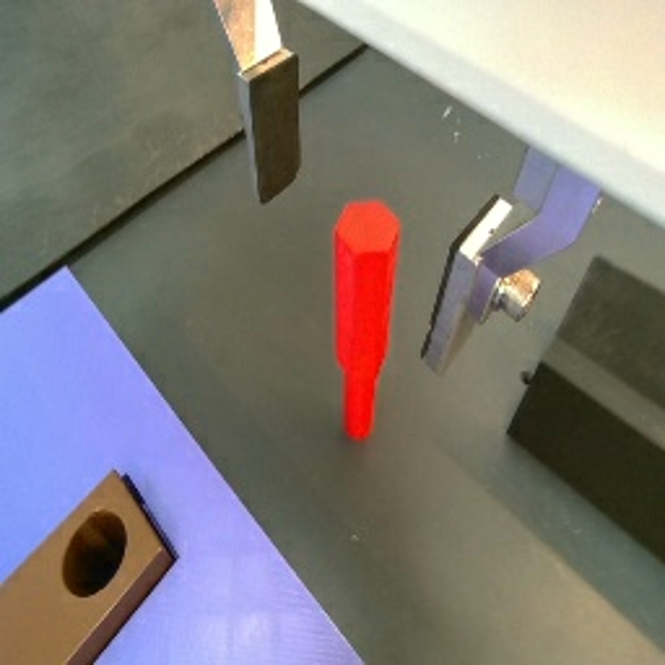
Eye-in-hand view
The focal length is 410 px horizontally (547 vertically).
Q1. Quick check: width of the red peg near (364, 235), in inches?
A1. 0.8in

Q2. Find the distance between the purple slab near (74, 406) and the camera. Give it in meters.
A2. 0.161m

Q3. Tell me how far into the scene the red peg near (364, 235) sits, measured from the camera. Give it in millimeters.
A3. 136mm

